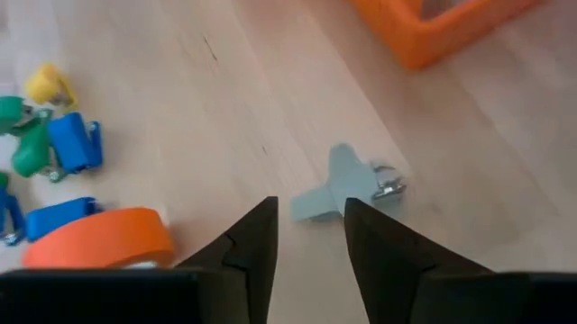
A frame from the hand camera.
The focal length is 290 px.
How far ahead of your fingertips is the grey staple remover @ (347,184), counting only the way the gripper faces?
0.040 metres
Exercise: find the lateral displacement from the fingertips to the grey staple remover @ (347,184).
Right: 0.020 metres
